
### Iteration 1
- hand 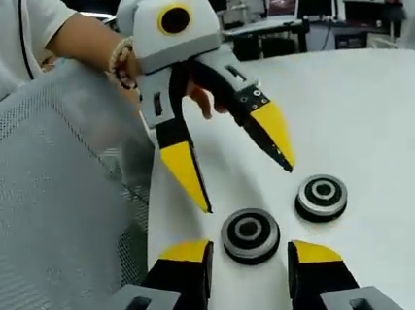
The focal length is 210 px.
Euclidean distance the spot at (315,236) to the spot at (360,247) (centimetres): 3.8
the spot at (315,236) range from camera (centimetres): 13.4

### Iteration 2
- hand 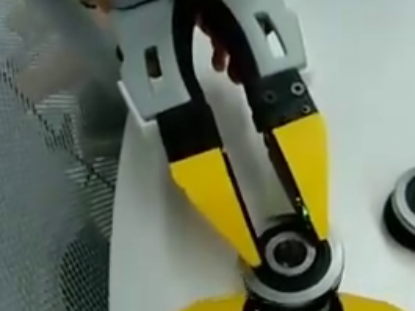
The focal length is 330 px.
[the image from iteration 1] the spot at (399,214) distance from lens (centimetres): 11.2
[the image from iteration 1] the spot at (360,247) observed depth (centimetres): 11.1
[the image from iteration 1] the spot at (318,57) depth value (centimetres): 50.8
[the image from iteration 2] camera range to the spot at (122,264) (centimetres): 15.8
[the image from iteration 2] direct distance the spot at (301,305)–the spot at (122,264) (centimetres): 9.0
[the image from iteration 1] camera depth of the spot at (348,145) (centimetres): 19.7
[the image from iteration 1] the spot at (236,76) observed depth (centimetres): 15.3
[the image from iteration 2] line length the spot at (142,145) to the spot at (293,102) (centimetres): 12.4
